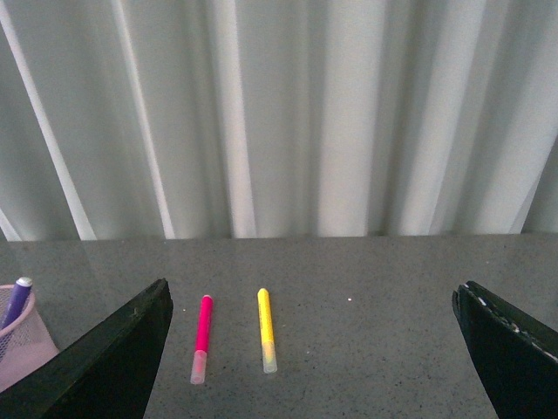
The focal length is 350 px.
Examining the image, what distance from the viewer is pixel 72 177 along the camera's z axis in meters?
0.584

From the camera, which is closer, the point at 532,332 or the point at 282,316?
the point at 532,332

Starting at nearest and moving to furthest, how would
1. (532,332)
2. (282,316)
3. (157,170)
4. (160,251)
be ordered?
(532,332), (282,316), (157,170), (160,251)

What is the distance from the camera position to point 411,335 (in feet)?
1.471

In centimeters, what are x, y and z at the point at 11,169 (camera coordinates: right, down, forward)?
(-47.4, -7.8, 60.8)

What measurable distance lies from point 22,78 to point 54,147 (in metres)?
0.113

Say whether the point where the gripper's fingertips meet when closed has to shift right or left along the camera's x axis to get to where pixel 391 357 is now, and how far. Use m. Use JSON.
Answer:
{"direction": "right", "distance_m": 0.129}

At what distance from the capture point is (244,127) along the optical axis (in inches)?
21.46

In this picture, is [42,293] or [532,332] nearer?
[532,332]

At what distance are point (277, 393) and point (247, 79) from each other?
1.371 ft

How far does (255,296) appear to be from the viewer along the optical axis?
517 mm

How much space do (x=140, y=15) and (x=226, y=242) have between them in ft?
1.239

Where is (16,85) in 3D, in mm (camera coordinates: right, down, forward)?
(-418, -203, 545)

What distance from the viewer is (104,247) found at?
63.3cm

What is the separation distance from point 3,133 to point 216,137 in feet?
1.174

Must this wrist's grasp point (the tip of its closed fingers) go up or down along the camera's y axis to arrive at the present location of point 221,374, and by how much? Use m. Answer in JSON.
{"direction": "down", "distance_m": 0.165}

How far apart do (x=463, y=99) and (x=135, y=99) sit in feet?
1.622

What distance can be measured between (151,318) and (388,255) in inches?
22.06

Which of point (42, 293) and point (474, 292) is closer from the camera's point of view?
point (474, 292)

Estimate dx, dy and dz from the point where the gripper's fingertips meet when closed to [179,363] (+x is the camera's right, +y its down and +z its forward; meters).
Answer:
(-0.129, 0.158, 0.316)

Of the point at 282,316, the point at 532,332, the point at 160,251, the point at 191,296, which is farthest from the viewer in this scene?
the point at 160,251

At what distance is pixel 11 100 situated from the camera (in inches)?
22.15

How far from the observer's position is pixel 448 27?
0.482m

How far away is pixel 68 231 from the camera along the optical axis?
701 millimetres

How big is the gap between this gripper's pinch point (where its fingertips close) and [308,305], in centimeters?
41.4

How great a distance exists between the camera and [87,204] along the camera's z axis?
2.037 feet

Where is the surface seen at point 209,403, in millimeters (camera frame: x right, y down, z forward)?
(-75, 205, 372)
